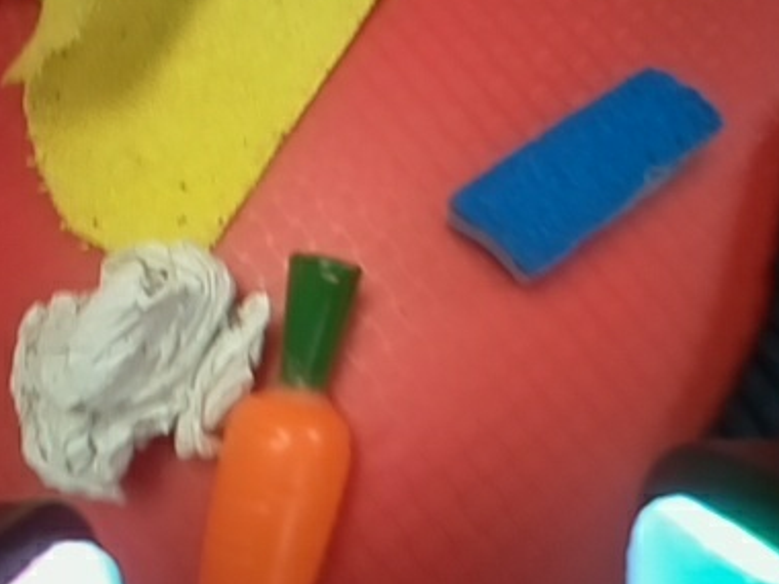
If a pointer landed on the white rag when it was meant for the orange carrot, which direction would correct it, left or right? Right.
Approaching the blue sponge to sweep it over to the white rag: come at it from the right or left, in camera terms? Right.
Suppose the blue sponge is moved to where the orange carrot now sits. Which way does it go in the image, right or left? Left.
